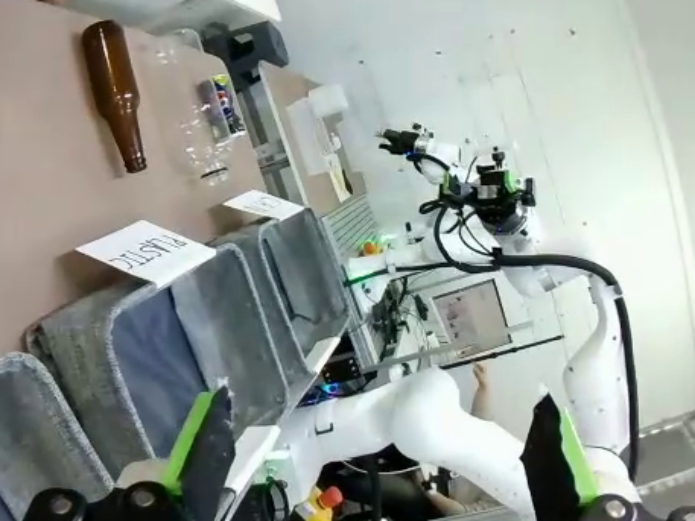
lens-to-dark can at column 219, row 105 distance (centimetres): 89
greater camera distance (the spot at pixel column 282, row 38, the spot at pixel column 268, row 386): spot at pixel column 282, row 38
the spot at pixel column 488, row 99 vs the spot at pixel column 0, row 214 closest: spot at pixel column 0, row 214
direct distance the dark can at column 219, row 105–the spot at pixel column 488, row 99 (centimetres): 282
